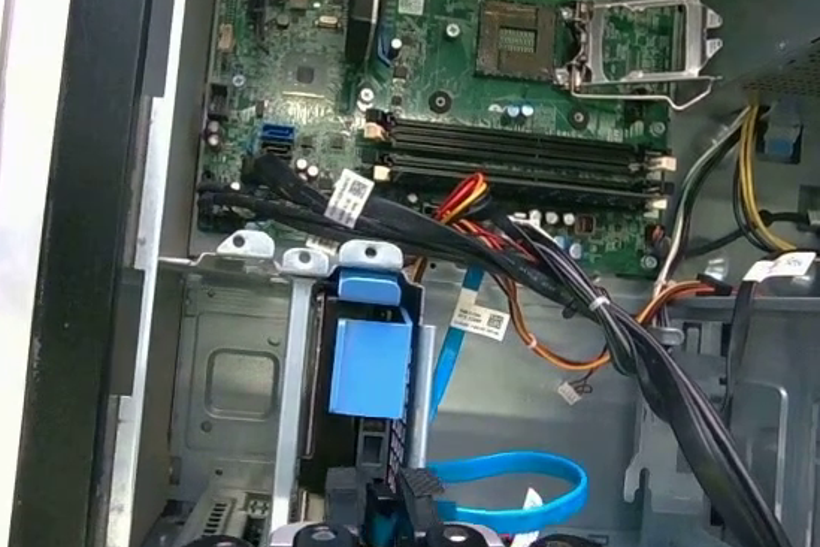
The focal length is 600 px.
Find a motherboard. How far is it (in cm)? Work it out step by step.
Location: (399, 41)
Endpoints: (211, 60), (664, 90)
Apparent size = sqrt((664 - 211)^2 + (90 - 60)^2) = 454 px
Real size: about 23.7 cm
Distance = focal length * real size / apparent size = 600 * 23.7 / 454 = 31.3 cm
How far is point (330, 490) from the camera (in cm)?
14.5
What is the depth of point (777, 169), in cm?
33.0
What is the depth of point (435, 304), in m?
0.315
